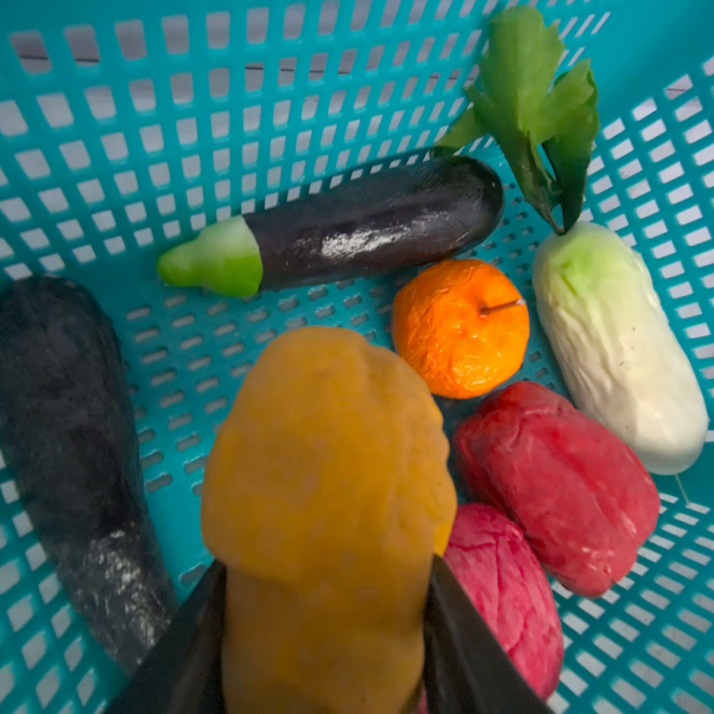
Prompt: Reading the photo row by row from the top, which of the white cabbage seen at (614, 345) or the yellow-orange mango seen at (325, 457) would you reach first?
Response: the white cabbage

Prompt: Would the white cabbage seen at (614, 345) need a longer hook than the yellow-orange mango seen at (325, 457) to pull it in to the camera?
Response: yes

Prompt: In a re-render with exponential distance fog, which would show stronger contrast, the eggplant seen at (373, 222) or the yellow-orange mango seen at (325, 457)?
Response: the yellow-orange mango

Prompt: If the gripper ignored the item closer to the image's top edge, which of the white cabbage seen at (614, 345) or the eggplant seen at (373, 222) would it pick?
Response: the white cabbage

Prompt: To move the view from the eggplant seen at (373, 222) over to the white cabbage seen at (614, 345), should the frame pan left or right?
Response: right

